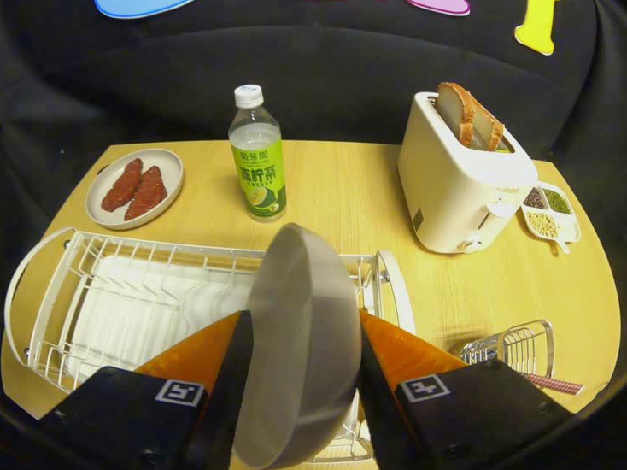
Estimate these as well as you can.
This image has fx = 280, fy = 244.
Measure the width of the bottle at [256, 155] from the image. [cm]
Around 5.7 cm
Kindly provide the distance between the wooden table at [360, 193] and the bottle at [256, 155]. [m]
Around 0.190 m
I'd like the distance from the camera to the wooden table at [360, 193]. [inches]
Around 16.6 in
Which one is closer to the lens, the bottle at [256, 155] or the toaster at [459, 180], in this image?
The toaster
